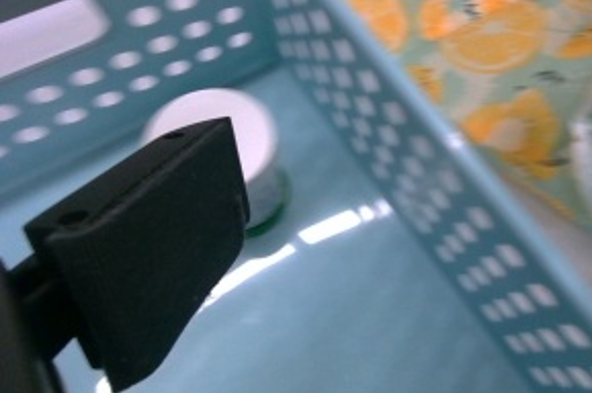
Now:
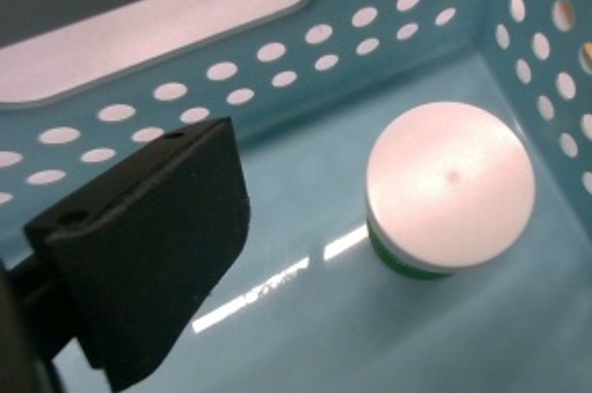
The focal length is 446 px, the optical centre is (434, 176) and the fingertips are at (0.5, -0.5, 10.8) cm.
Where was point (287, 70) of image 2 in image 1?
[109, 91]
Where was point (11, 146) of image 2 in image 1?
out of view
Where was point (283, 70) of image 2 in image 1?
[105, 91]
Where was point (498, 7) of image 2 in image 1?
[275, 27]
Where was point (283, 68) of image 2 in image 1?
[104, 90]
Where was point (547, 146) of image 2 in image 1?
[341, 127]
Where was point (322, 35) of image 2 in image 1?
[130, 61]
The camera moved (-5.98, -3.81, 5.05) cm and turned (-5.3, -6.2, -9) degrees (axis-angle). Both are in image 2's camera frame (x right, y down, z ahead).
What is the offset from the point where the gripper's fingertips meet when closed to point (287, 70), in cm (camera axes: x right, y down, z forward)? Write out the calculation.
Match in image 1: (109, 91)
Lens distortion: small
With the camera's turn undone = (109, 91) rotated by (5.3, 6.2, 9) degrees = (190, 10)
Disparity in x = 190 − 287 = -97 px
Pixels from centre = 190 − 434 = -244 px
Depth = (focal length × move right − pixels from centre × move ahead) ÷ disparity = (446 × (-5.98) − (-244) × 5.05) ÷ (-97) = (-2667.08 − (-1232.2)) ÷ (-97) = -1434.88 ÷ (-97) = 14.8 cm
Right of the camera = (x − centre x) × depth ÷ focal length = (287 − 434) × 14.8 ÷ 446 = -4.9 cm
Down from the camera = (y − centre y) × depth ÷ focal length = (70 − 176) × 14.8 ÷ 446 = -3.5 cm
Offset = (right, down, depth) − fingertips = (-4.9, -3.5, 14.8) − (0.5, -0.5, 10.8) = (-5.4, -3.0, 4.0) cm
Would the fingertips close on that exact spot? no
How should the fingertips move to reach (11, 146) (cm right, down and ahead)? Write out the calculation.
Match in image 1: out of view, so can't triangulate
Estimated depth ≈ 11.3 cm
Right of the camera = (x − centre x) × depth ÷ focal length = (11 − 434) × 11.3 ÷ 446 = -10.7 cm
Down from the camera = (y − centre y) × depth ÷ focal length = (146 − 176) × 11.3 ÷ 446 = -0.8 cm
Offset = (right, down, depth) − fingertips = (-10.7, -0.8, 11.3) − (0.5, -0.5, 10.8) = (-11.2, -0.3, 0.5) cm
Would the fingertips close on that exact spot? no
